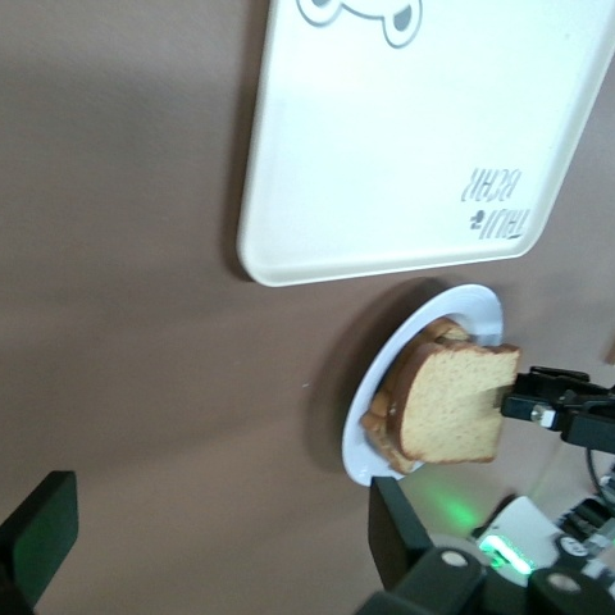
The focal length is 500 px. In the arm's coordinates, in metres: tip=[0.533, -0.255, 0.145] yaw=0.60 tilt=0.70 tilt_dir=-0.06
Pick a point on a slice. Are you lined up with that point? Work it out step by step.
Slice: pixel (455, 404)
Going straight down, the gripper lands at: (84, 321)
Gap right in the picture ≈ 0.277 m
Gap up in the picture ≈ -0.145 m
Picture right, in the arm's axes = (cos(yaw), sin(yaw)) = (cos(0.60), sin(0.60)) = (0.825, 0.565)
Picture up, in the arm's axes = (-sin(yaw), cos(yaw)) = (-0.565, 0.825)
Move = gap right · picture right + gap up · picture up = 0.277 · (0.825, 0.565) + (-0.145) · (-0.565, 0.825) = (0.310, 0.037) m
Goal = tip + move = (0.533, -0.255) + (0.310, 0.037) = (0.843, -0.218) m
Length of the move = √(0.310² + 0.037²) = 0.312 m
Lined up (within 0.02 m)? 0.312 ≥ 0.02, so no
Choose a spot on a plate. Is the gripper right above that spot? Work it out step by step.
Plate: pixel (373, 385)
Going straight down, the gripper lands at: (84, 321)
Gap right in the picture ≈ 0.217 m
Gap up in the picture ≈ -0.123 m
Picture right, in the arm's axes = (cos(yaw), sin(yaw)) = (cos(0.60), sin(0.60)) = (0.825, 0.565)
Picture up, in the arm's axes = (-sin(yaw), cos(yaw)) = (-0.565, 0.825)
Move = gap right · picture right + gap up · picture up = 0.217 · (0.825, 0.565) + (-0.123) · (-0.565, 0.825) = (0.249, 0.021) m
Goal = tip + move = (0.533, -0.255) + (0.249, 0.021) = (0.782, -0.234) m
Length of the move = √(0.249² + 0.021²) = 0.250 m
Lined up (within 0.02 m)? 0.250 ≥ 0.02, so no
